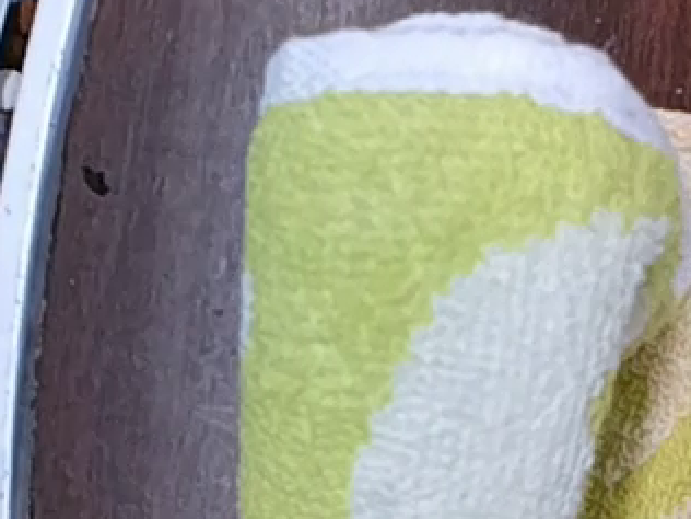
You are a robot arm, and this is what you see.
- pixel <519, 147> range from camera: 6 cm
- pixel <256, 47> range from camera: 12 cm
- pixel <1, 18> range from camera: 13 cm
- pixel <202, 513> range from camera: 11 cm
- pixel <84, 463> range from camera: 12 cm
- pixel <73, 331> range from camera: 12 cm
